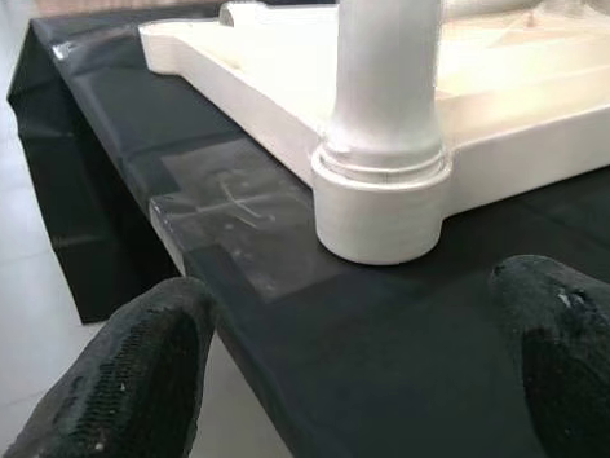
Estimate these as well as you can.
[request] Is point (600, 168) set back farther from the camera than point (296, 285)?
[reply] Yes
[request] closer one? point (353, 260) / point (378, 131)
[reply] point (378, 131)
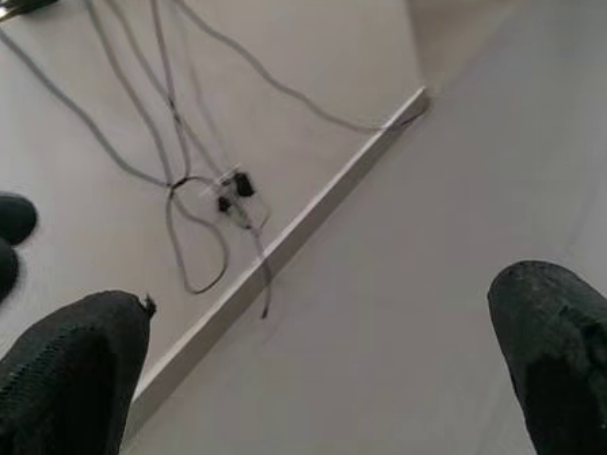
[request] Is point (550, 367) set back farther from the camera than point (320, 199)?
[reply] No
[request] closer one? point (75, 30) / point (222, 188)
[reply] point (75, 30)
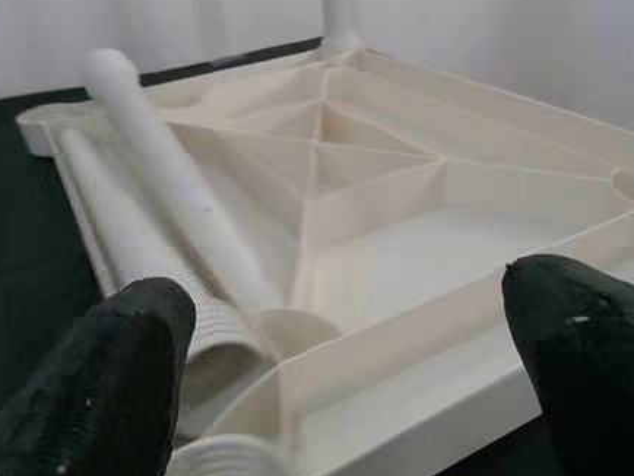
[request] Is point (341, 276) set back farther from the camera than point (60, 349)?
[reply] Yes
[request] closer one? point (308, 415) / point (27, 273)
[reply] point (308, 415)
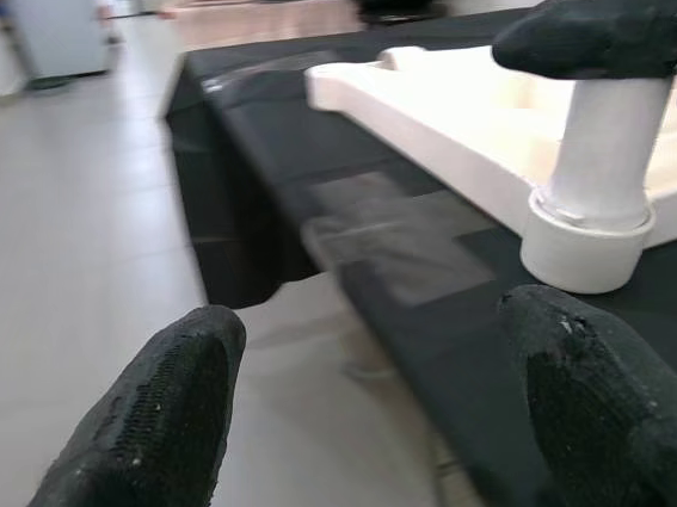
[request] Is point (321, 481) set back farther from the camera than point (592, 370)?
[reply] Yes
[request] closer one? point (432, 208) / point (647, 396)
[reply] point (647, 396)
